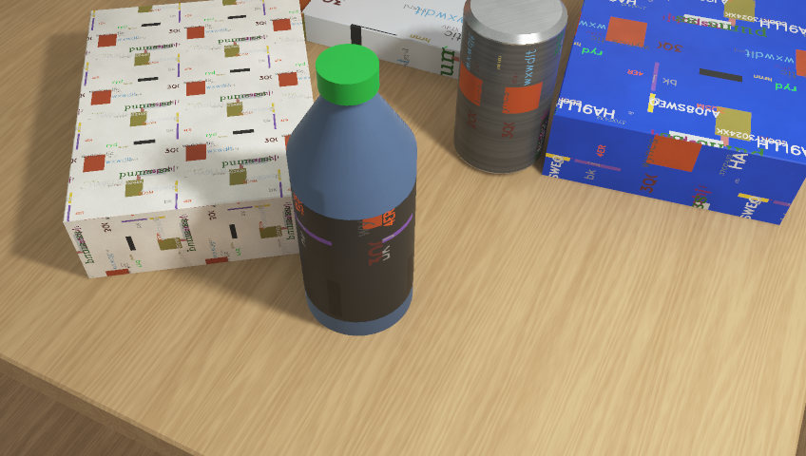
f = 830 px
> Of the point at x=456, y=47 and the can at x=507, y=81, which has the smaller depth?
the can at x=507, y=81
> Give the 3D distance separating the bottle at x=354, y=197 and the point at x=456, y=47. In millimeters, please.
275 mm
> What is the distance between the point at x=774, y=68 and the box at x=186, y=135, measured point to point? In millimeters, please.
408 mm
